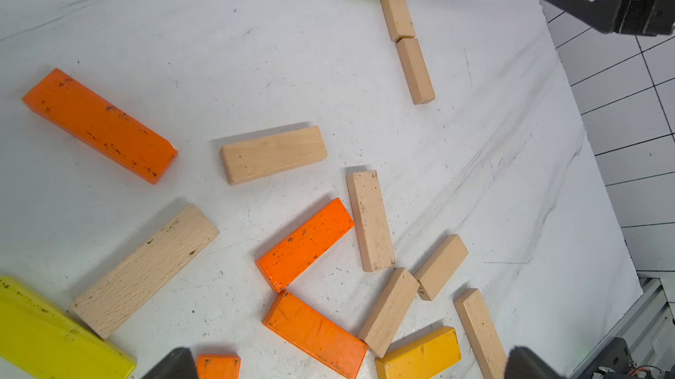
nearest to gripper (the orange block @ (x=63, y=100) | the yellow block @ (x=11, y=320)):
yellow block
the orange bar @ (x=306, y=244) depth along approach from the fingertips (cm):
16
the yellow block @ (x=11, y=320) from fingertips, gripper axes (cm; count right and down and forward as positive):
[-18, 6, 6]
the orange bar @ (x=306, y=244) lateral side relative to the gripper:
left
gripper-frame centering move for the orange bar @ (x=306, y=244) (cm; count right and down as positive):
[-3, 8]
